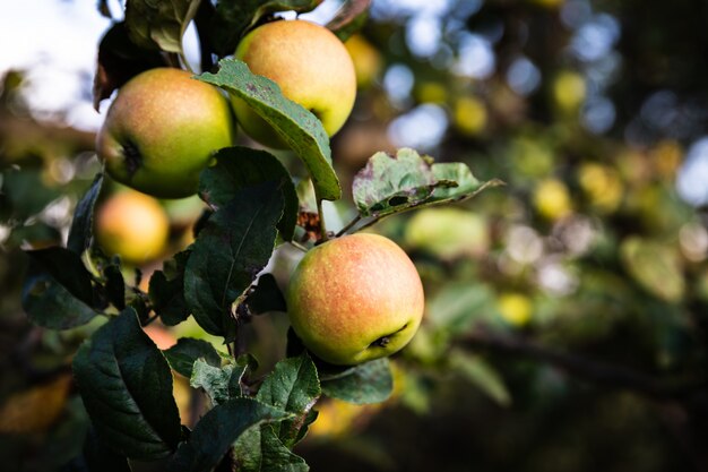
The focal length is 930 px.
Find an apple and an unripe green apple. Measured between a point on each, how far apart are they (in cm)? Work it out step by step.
Apple: pixel (164, 132), depth ≈ 48.9 cm
Unripe green apple: pixel (355, 299), depth ≈ 45.1 cm
Gap in the image plane ≈ 13.1 cm
Depth gap = 48.9 - 45.1 = 3.8 cm
Total distance = √(gap in the image plane² + depth gap²) = √(13.1² + 3.8²) = 13.6 cm
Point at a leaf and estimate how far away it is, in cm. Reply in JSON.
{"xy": [231, 256], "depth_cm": 45.8}
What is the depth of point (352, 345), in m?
0.456
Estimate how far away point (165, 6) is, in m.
0.478
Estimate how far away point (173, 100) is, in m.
0.489
